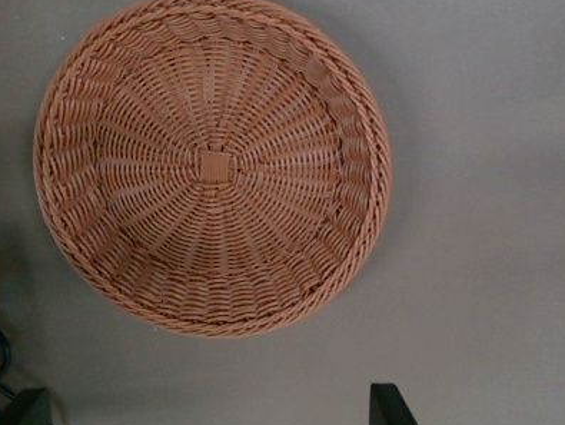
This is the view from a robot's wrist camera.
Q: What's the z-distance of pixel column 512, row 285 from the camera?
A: The camera sees pixel column 512, row 285 at a depth of 530 millimeters.
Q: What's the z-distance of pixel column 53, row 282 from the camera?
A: The camera sees pixel column 53, row 282 at a depth of 544 millimeters.
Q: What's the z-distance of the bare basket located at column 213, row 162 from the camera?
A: The camera sees the bare basket located at column 213, row 162 at a depth of 497 millimeters.
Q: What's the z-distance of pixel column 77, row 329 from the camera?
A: The camera sees pixel column 77, row 329 at a depth of 558 millimeters.
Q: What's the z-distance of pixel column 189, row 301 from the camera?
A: The camera sees pixel column 189, row 301 at a depth of 502 millimeters.
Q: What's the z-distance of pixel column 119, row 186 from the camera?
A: The camera sees pixel column 119, row 186 at a depth of 501 millimeters.
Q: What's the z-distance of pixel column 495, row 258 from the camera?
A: The estimated depth of pixel column 495, row 258 from the camera is 523 millimeters.
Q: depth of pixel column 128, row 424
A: By my estimate, pixel column 128, row 424 is 590 millimeters from the camera.
